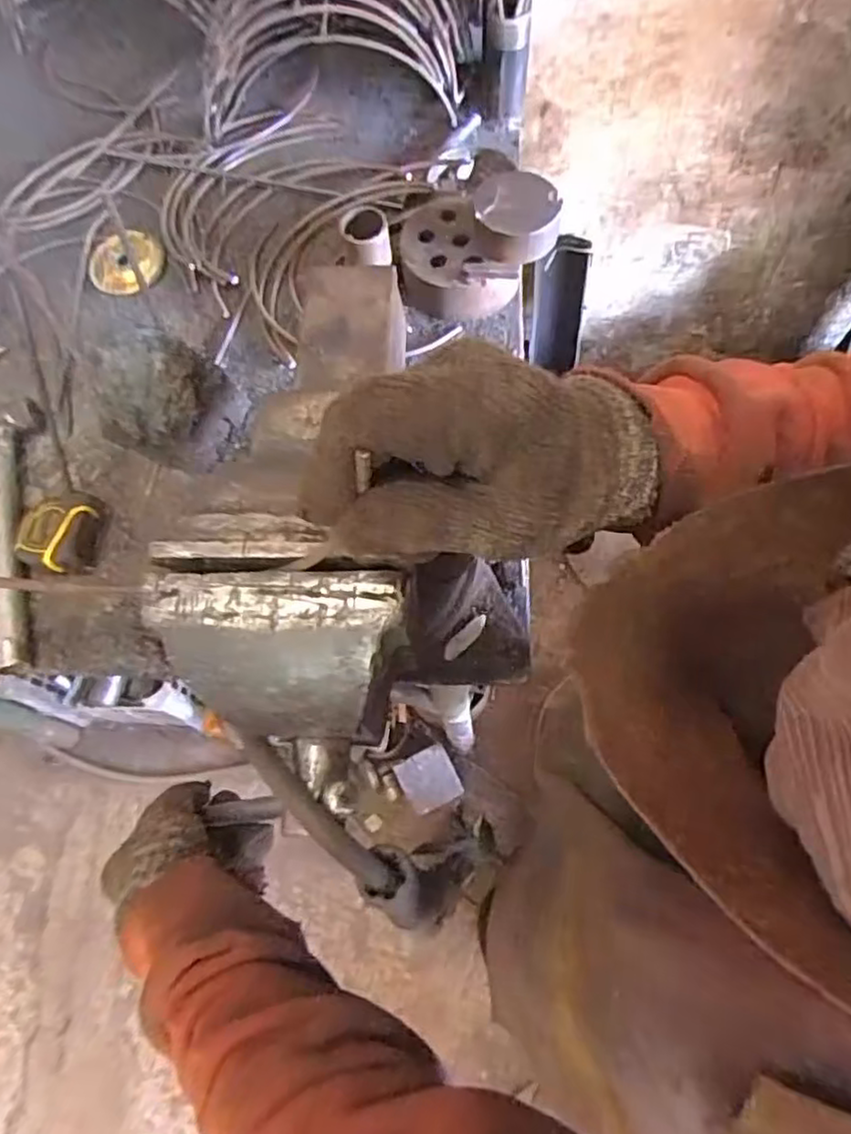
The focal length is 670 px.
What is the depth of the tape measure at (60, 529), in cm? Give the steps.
Edge pixels: (16, 534), (101, 534)
True size ~ 6.8 cm
Size in the image = 101 - 16 = 85 px
Depth = focal length * true size / size in the image = 670 * 6.8 / 85 = 53.6 cm
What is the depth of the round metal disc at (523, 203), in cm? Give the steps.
Edge pixels: (472, 203), (562, 203)
True size ~ 7.5 cm
Size in the image = 562 - 472 = 90 px
Depth = focal length * true size / size in the image = 670 * 7.5 / 90 = 55.8 cm
